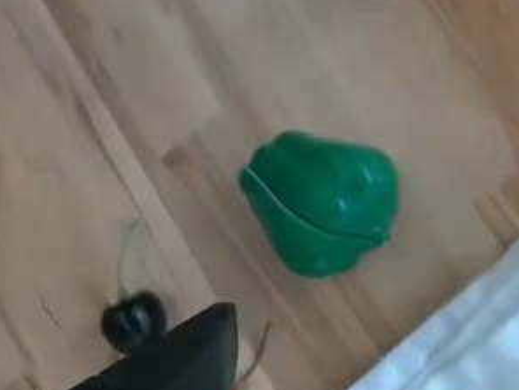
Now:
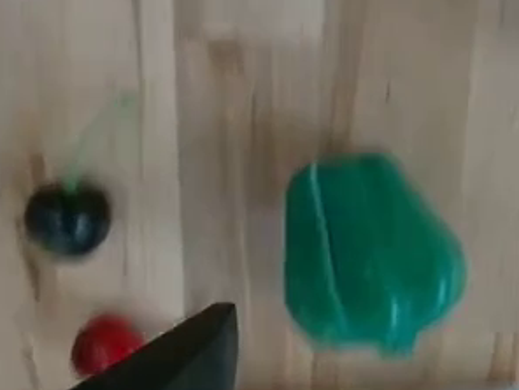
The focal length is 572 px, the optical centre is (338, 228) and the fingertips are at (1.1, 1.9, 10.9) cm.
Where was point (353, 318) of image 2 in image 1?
[321, 224]
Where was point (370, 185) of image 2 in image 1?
[286, 148]
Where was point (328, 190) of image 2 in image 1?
[261, 169]
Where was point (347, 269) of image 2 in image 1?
[301, 204]
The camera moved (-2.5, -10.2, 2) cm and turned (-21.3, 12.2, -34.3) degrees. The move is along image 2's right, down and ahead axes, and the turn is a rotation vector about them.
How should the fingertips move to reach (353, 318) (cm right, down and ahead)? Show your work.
In image 1: (321, 224)
Lens distortion: small
Corrected for the turn = (321, 224) rotated by (21.3, -12.2, 34.3) degrees = (270, -39)
Disparity in y = -39 − 318 = -357 px
Pixels from centre = -39 − 228 = -267 px
Depth = (focal length × move down − pixels from centre × move ahead) / disparity = (572 × (-10.2) − (-267) × 2) / (-357) = (-5834.4 − (-534)) / (-357) = -5300.4 / (-357) = 14.8 cm
Right of the camera = (x − centre x) × depth / focal length = (353 − 338) × 14.8 / 572 = 0.4 cm
Down from the camera = (y − centre y) × depth / focal length = (318 − 228) × 14.8 / 572 = 2.3 cm
Offset = (right, down, depth) − fingertips = (0.4, 2.3, 14.8) − (1.1, 1.9, 10.9) = (-0.7, 0.4, 3.9) cm
Between the fingers? no
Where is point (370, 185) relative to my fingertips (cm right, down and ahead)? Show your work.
In image 1: (286, 148)
Lens distortion: small
Corrected for the turn = (286, 148) rotated by (21.3, -12.2, 34.3) degrees = (284, -146)
Disparity in y = -146 − 185 = -331 px
Pixels from centre = -146 − 228 = -374 px
Depth = (focal length × move down − pixels from centre × move ahead) / disparity = (572 × (-10.2) − (-374) × 2) / (-331) = (-5834.4 − (-748)) / (-331) = -5086.4 / (-331) = 15.4 cm
Right of the camera = (x − centre x) × depth / focal length = (370 − 338) × 15.4 / 572 = 0.9 cm
Down from the camera = (y − centre y) × depth / focal length = (185 − 228) × 15.4 / 572 = -1.2 cm
Offset = (right, down, depth) − fingertips = (0.9, -1.2, 15.4) − (1.1, 1.9, 10.9) = (-0.2, -3.1, 4.5) cm
Between the fingers? no
